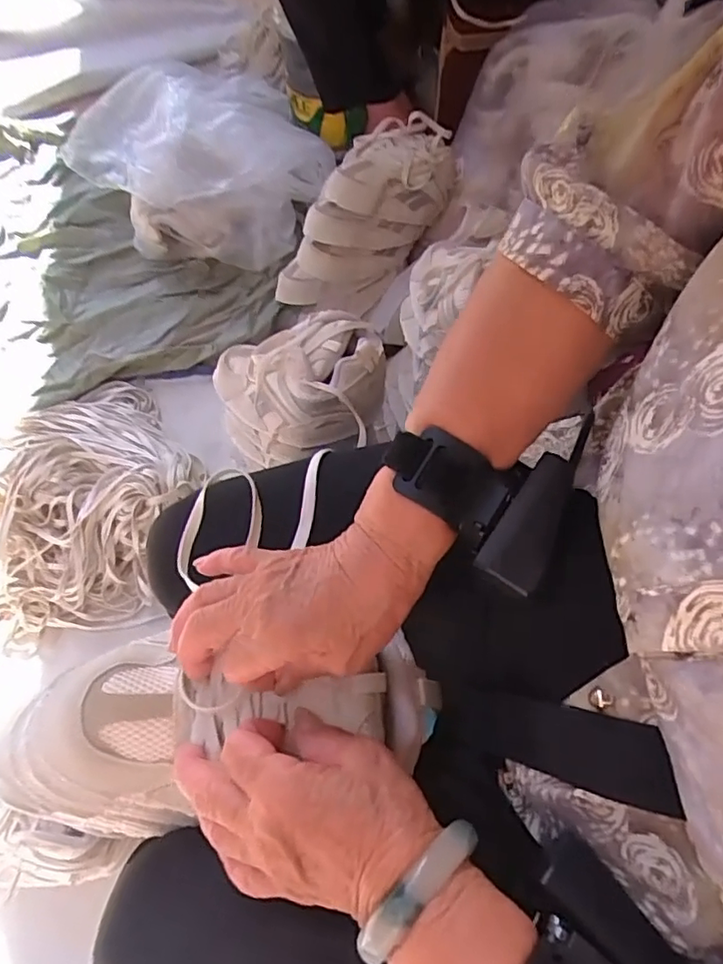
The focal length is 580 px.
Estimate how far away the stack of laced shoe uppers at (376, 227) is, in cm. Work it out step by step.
Edge pixels: (424, 113), (286, 305)
Actual span ≈ 34.3 cm
Span in pixels = √((424 - 286)² + (305 - 113)²) = 236 px
Distance = focal length × actual span / span in pixels = 580 × 34.3 / 236 = 84.3 cm
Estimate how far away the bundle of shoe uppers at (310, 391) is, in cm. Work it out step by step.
Edge pixels: (223, 411), (386, 365)
Actual span ≈ 18.0 cm
Span in pixels = √((386 - 223)² + (411 - 365)²) = 169 px
Distance = focal length × actual span / span in pixels = 580 × 18.0 / 169 = 61.8 cm
